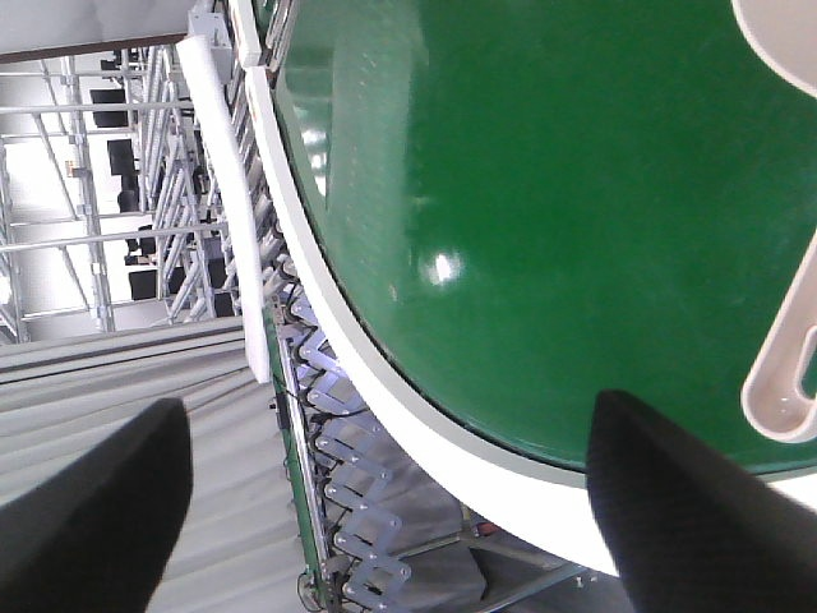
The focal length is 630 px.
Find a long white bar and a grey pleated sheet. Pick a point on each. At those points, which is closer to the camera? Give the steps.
Long white bar: pixel (236, 217), depth ≈ 181.1 cm
Grey pleated sheet: pixel (142, 364), depth ≈ 208.6 cm
Comparison: 181.1 < 208.6
Closer to the camera: long white bar
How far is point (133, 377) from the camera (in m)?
2.077
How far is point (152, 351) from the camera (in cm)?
212.5
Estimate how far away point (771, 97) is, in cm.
32.4
